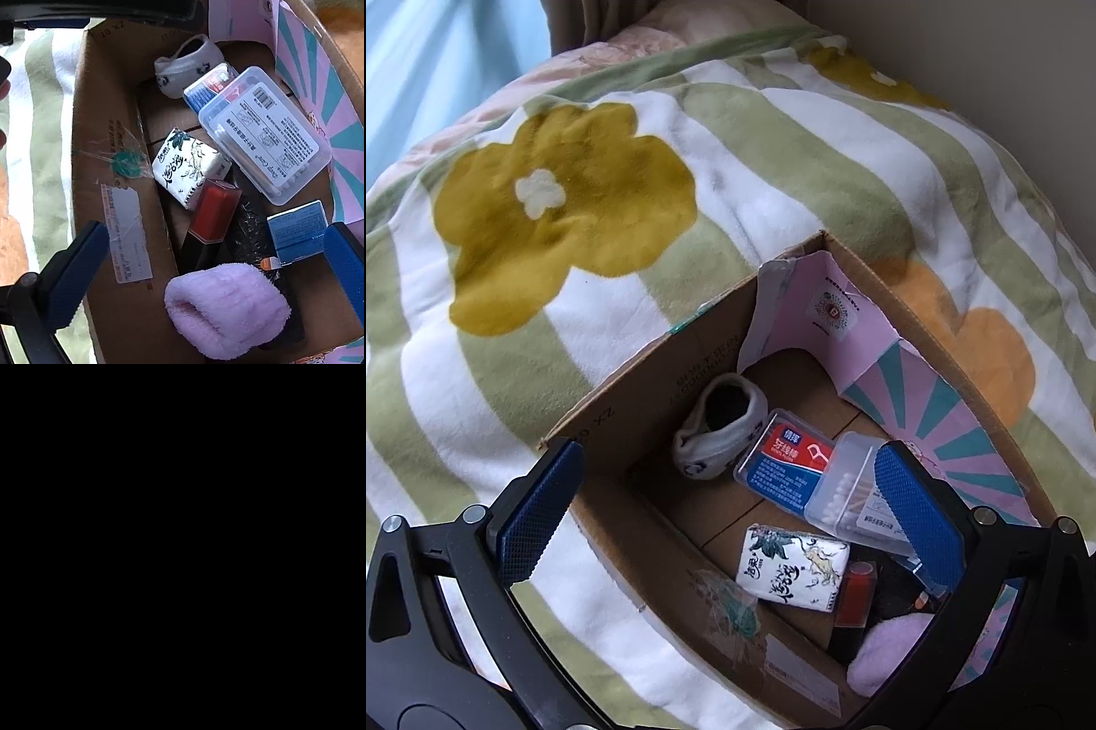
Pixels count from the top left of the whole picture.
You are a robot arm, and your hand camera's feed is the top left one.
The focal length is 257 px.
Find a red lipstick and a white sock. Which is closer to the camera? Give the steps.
Red lipstick: pixel (213, 210), depth ≈ 17.4 cm
White sock: pixel (186, 64), depth ≈ 22.2 cm
Compare the depths: 17.4 < 22.2
Answer: red lipstick
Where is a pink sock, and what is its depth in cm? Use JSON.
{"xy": [226, 305], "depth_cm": 11.6}
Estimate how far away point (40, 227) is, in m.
0.25
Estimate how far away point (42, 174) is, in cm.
27.5
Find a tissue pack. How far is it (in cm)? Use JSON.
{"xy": [189, 164], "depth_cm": 19.0}
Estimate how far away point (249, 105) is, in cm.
17.0
